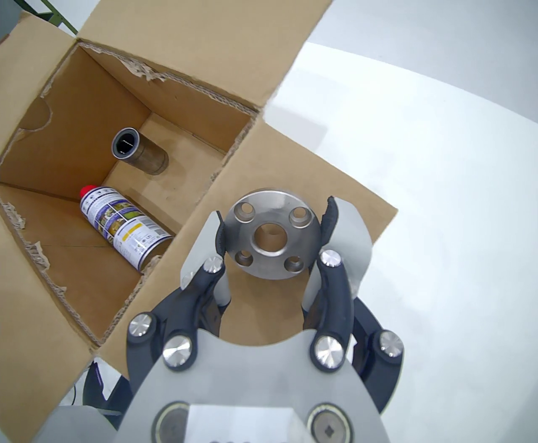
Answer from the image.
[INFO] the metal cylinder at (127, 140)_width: 4.7 centimeters.
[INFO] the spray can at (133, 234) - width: 6.0 centimeters.
